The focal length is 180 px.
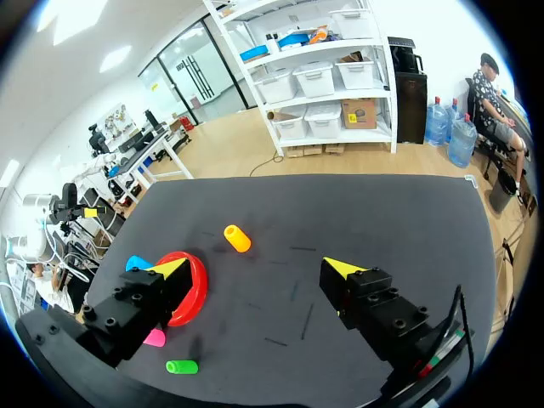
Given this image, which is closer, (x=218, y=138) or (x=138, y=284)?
(x=138, y=284)

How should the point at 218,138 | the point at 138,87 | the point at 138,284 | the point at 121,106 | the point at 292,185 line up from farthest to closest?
1. the point at 138,87
2. the point at 121,106
3. the point at 218,138
4. the point at 292,185
5. the point at 138,284

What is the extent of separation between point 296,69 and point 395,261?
148.1 cm

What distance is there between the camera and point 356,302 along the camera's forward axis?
0.066 m

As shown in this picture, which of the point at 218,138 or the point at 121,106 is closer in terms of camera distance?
the point at 218,138

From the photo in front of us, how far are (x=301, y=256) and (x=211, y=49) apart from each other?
3.846 m

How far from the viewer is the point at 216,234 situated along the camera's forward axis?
0.393 meters

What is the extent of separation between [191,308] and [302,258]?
219mm

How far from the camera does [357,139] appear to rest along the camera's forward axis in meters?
1.279

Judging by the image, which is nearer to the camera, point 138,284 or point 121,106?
point 138,284

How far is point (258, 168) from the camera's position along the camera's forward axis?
70.21 inches

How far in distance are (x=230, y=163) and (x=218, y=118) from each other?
2.301 meters

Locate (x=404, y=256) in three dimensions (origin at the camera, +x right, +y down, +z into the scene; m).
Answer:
(0.225, 0.091, 0.207)

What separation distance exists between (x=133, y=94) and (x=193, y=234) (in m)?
5.023

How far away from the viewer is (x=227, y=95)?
3.364 m

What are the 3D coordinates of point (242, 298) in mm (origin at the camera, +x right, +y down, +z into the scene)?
(-32, 170, 270)

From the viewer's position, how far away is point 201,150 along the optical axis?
2.782 m

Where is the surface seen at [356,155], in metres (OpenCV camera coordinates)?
(0.808, -0.362, 1.349)

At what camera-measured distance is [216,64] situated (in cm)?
276.4

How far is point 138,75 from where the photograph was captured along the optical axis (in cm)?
305.1

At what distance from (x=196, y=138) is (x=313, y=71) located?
114.59 inches

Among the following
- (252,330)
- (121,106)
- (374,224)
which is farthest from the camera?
(121,106)

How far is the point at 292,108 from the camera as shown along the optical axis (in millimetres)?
1507
